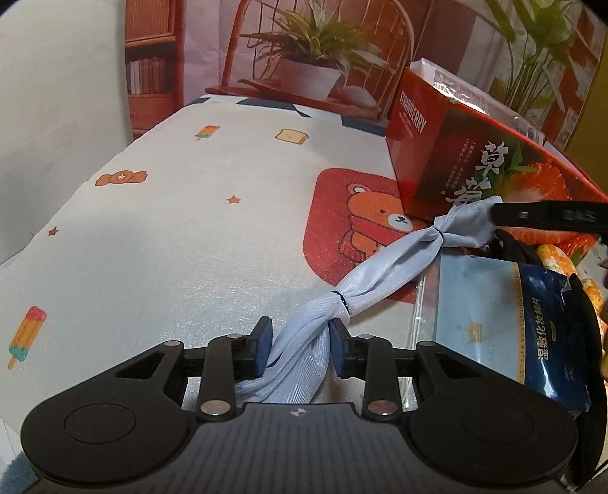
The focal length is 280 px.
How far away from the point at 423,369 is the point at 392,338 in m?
0.094

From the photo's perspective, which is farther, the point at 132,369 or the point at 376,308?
the point at 376,308

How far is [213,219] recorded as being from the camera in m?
0.218

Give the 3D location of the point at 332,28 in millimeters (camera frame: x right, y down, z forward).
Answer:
(69, -461, 441)

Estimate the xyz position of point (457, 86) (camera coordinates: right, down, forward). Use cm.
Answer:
(22.2, -23.4, 29.9)

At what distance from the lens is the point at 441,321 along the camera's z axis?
176 millimetres

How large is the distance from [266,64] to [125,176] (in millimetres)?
449

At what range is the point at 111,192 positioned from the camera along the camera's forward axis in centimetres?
22.5

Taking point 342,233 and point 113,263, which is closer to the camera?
point 113,263

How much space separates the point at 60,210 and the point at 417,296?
0.324 meters

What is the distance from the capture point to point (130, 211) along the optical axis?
21.1 cm

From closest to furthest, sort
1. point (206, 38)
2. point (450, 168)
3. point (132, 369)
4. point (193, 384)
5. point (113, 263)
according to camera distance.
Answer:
point (132, 369)
point (193, 384)
point (113, 263)
point (450, 168)
point (206, 38)

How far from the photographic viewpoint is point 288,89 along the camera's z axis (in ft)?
1.833

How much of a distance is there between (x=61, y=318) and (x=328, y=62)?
61.7 cm

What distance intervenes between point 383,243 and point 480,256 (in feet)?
0.314

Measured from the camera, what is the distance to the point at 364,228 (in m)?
0.237

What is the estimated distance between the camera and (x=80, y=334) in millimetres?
131

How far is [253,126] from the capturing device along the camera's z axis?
1.178ft

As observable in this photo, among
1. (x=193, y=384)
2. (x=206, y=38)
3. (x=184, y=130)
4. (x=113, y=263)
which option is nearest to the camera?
(x=193, y=384)

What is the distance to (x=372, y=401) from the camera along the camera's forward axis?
6.0 cm

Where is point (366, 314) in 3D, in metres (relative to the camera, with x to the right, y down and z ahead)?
(0.044, 0.039, 0.177)

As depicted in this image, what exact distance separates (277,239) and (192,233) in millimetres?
66
